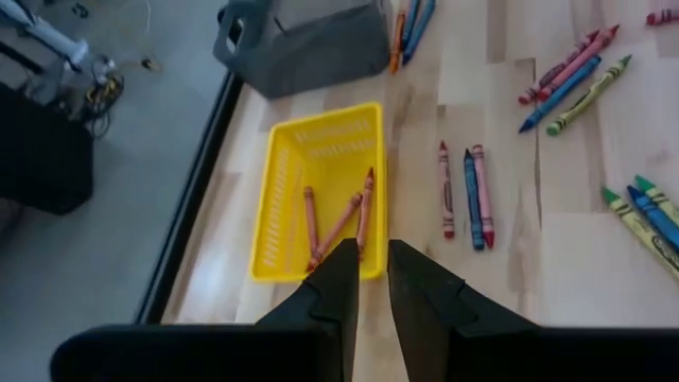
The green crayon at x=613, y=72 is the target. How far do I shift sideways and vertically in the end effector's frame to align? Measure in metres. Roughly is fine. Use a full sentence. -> The sideways and vertical offset from the gripper's axis to the green crayon at x=613, y=72 is 0.21 m to the right and 0.05 m up.
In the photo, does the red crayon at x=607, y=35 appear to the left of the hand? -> No
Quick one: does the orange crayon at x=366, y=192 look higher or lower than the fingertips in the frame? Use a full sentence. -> The orange crayon at x=366, y=192 is higher in the frame.
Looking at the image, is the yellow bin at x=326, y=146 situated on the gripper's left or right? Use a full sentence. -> The lateral correction needed for the yellow bin at x=326, y=146 is to the left.
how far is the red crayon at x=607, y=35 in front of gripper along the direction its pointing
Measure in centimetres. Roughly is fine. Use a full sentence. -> Depth-wise, along the approach, the red crayon at x=607, y=35 lies in front of the fingers by 23 cm.
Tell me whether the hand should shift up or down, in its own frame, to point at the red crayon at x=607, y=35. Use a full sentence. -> To aim directly at the red crayon at x=607, y=35, the end effector must shift, in its own frame, up.
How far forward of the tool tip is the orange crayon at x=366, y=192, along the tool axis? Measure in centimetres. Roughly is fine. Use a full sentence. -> Looking down the gripper's axis, the fingertips are behind the orange crayon at x=366, y=192 by 21 cm.
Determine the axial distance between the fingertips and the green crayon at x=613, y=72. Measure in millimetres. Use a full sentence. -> The remaining forward travel before the fingers are even with the green crayon at x=613, y=72 is 202 mm.
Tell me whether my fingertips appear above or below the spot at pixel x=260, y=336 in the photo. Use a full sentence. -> In the photo, the fingertips are above the spot at pixel x=260, y=336.
